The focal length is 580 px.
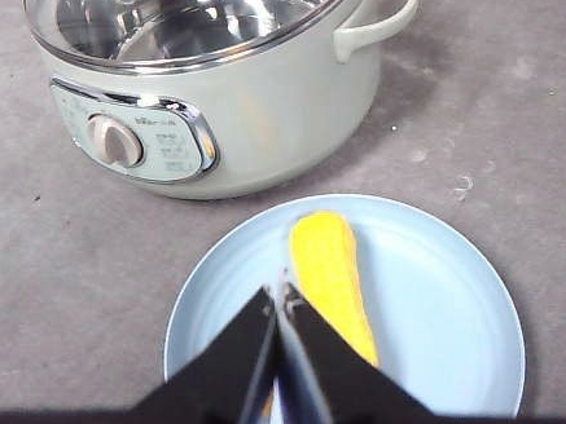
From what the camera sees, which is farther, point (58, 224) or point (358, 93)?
point (58, 224)

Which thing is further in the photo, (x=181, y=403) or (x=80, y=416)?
(x=181, y=403)

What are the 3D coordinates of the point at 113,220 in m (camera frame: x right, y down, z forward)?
(-0.128, 0.006, 0.442)

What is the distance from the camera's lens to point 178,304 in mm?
367

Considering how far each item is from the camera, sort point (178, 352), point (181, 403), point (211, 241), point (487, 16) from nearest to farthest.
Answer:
point (181, 403) < point (178, 352) < point (211, 241) < point (487, 16)

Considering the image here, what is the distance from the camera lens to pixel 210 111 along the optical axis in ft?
1.134

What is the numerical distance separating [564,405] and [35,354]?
0.316m

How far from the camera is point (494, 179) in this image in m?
0.414

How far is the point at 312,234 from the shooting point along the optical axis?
14.19 inches

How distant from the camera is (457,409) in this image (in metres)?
0.321

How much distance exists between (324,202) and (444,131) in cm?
12.3

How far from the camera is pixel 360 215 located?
39.4 cm

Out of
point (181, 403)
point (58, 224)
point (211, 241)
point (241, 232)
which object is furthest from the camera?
point (58, 224)

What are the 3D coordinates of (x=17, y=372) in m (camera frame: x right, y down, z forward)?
(-0.169, 0.102, 0.376)

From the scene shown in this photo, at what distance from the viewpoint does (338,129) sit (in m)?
0.405

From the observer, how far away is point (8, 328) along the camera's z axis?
1.303ft

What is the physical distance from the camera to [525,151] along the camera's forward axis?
0.424 metres

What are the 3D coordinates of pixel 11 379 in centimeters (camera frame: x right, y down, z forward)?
(-17.1, 10.6, 37.4)

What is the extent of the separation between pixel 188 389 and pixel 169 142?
28.5 cm

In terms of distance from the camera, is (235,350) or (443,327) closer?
(235,350)

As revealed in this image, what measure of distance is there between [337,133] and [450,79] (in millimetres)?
135

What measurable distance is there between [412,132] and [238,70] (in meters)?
0.175

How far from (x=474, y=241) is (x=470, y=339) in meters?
0.072
